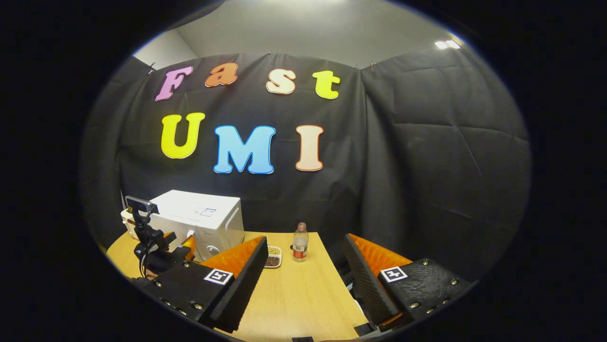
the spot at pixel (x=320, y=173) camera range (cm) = 91
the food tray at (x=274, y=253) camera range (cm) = 58
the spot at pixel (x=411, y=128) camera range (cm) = 55
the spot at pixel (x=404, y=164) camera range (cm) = 62
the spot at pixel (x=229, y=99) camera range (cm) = 70
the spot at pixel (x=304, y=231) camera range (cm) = 53
